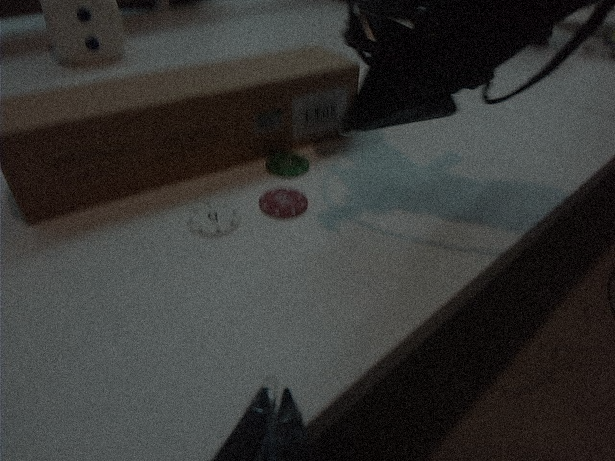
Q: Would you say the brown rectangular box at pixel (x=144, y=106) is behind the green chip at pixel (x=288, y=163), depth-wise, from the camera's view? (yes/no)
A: no
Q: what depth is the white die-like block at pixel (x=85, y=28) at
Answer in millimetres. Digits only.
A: 515
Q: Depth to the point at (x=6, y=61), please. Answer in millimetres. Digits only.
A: 536
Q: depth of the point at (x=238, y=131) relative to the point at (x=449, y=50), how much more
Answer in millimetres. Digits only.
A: 105
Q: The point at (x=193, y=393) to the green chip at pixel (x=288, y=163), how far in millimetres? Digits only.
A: 221
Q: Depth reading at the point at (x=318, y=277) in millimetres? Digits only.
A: 279
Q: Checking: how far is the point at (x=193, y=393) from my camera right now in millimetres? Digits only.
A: 215
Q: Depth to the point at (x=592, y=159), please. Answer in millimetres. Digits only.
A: 416
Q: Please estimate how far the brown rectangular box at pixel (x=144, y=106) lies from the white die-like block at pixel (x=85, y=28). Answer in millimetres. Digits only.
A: 297
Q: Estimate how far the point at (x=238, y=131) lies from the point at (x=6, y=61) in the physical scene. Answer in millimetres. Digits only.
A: 382
